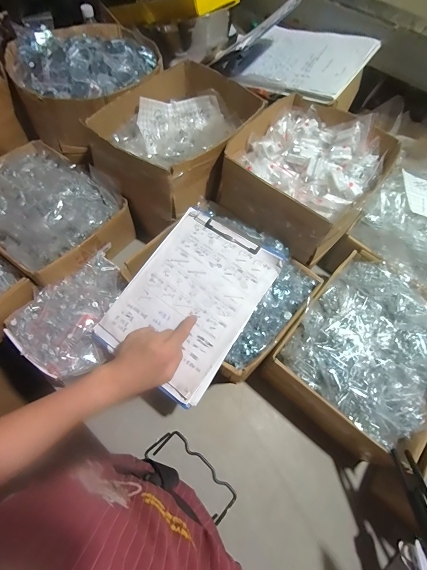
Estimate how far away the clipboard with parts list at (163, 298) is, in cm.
50.3
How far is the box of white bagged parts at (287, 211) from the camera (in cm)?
60.4
